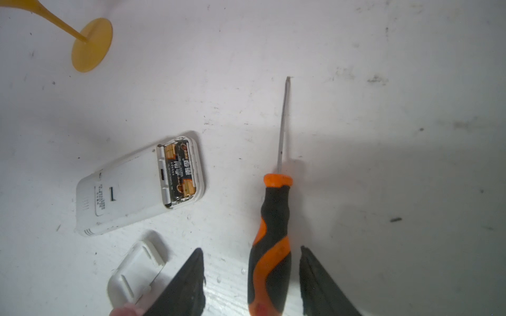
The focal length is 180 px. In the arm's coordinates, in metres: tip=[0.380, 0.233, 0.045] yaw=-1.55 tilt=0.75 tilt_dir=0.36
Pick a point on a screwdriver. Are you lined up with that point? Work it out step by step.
Screwdriver: pixel (273, 218)
Going straight down, the gripper lands at: (257, 249)
Offset right in the image ≈ 0.009 m
Offset up in the image ≈ 0.017 m
Image right, in the arm's axes = (cos(yaw), sin(yaw)) = (cos(-1.55), sin(-1.55)) = (0.021, -1.000)
Image up, in the arm's axes = (-sin(yaw), cos(yaw)) = (1.000, 0.021)
Move = offset right · image right + offset up · image up = 0.009 · (0.021, -1.000) + 0.017 · (1.000, 0.021) = (0.017, -0.009) m
Target = tip + move = (0.380, 0.233) + (0.017, -0.009) = (0.397, 0.224) m
Distance to move = √(0.017² + (-0.009)²) = 0.019 m
Lined up (within 0.02 m)? 0.019 < 0.02, so yes
